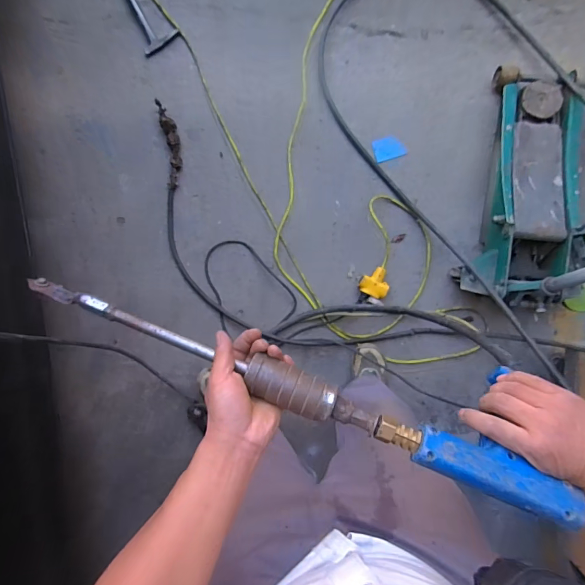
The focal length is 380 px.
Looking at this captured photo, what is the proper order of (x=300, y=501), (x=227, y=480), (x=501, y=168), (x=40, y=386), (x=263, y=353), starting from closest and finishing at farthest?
1. (x=227, y=480)
2. (x=263, y=353)
3. (x=300, y=501)
4. (x=40, y=386)
5. (x=501, y=168)

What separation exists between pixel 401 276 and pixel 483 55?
68.7 cm

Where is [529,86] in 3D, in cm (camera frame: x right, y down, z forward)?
(65.0, -56.3, 114.0)

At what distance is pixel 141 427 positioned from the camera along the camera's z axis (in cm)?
120.9

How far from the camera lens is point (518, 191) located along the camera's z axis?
1090 mm

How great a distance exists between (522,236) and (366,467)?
31.29 inches

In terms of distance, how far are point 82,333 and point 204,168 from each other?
2.081ft

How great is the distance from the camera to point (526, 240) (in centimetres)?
108.8

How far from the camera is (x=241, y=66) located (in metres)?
1.216

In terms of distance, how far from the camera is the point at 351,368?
119.4 cm

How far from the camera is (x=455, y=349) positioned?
3.948 ft

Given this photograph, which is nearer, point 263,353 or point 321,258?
point 263,353

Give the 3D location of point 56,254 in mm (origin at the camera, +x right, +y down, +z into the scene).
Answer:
(-733, -114, 1155)

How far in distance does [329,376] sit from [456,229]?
1.909ft

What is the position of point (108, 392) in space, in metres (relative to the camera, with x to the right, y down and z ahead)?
(-0.605, 0.331, 1.206)

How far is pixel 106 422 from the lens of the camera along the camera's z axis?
3.956 ft

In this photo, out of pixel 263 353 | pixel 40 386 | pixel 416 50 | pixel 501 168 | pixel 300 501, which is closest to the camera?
pixel 263 353

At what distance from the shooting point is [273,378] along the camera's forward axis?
0.407 meters

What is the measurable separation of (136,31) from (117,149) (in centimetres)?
37.5

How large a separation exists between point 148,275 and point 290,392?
0.909m

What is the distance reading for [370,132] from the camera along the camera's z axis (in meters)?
1.187

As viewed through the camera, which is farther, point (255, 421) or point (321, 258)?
point (321, 258)
